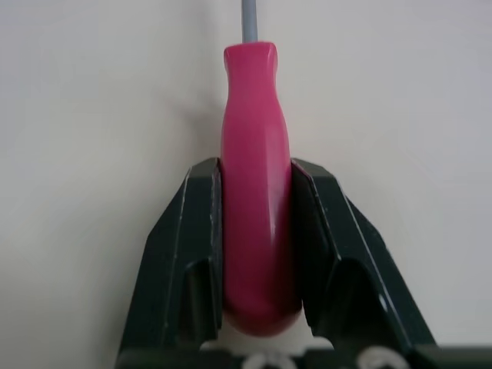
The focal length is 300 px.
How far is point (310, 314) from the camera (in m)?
0.065
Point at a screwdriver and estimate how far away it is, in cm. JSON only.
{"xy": [262, 300], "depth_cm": 6.6}
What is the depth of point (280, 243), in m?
0.070
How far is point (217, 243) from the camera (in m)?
0.062
